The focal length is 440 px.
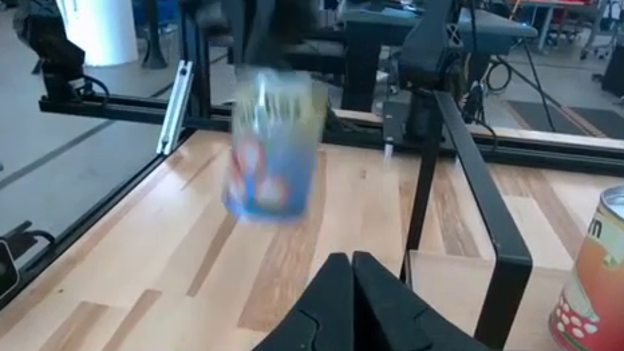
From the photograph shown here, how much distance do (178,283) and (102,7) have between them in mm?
4211

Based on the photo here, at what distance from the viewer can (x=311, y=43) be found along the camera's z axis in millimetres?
1125

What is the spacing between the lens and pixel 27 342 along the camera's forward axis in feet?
1.001

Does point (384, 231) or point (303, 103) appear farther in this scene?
point (384, 231)

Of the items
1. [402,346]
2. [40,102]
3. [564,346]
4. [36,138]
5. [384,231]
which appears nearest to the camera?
[402,346]

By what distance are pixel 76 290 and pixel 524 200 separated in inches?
20.84

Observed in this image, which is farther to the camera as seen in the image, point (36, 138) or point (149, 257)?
point (36, 138)

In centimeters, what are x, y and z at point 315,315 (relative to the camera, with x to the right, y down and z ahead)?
(0.0, 2.3, 7.0)

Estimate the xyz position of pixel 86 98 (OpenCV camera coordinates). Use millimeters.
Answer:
(-404, -137, 771)

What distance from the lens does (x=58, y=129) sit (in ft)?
9.720

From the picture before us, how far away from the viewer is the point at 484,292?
32.7cm

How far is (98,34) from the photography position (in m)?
3.958

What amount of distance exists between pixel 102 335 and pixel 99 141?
283.1 centimetres

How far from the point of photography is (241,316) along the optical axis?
13.72 inches

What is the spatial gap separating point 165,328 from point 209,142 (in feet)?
1.279

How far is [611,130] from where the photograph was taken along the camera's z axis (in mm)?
3775

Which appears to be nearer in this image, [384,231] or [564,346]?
[564,346]

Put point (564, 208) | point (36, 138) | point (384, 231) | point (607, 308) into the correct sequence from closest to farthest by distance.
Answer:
1. point (607, 308)
2. point (384, 231)
3. point (564, 208)
4. point (36, 138)

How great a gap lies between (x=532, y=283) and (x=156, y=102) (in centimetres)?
65.4

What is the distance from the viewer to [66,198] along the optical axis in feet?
7.061

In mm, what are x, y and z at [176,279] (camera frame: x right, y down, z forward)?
(-123, 94, 383)

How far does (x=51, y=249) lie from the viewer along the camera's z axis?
401 mm

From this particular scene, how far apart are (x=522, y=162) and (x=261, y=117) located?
1.768ft
